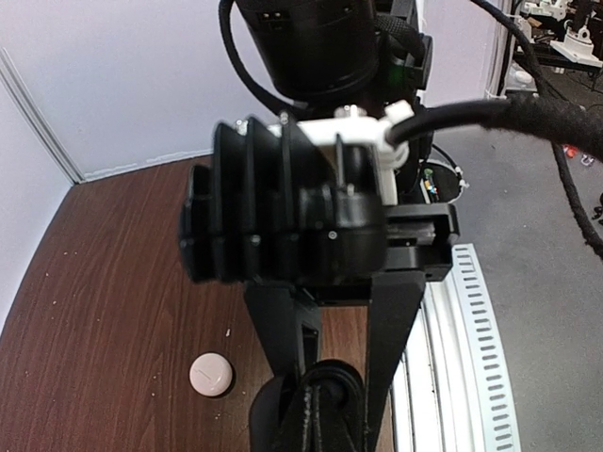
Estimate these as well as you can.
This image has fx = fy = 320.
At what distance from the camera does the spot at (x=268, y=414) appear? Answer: 0.091 m
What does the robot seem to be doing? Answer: Gripping or handling a black object
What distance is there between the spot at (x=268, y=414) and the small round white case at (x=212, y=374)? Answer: 0.254 m
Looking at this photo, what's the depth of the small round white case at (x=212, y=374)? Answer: 0.309 m
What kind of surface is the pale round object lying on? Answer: It is lying on a dark brown surface with a wood-grain look.
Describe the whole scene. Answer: A black robot gripper with a finned part and thick cables reaches down over a brown wood-grain surface, with a rounded black object at its fingertips. A small, pale round object lies on the surface to the left. A white slotted strip runs along the right edge, with a grey floor and some clutter beyond it.
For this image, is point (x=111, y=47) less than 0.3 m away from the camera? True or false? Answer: false
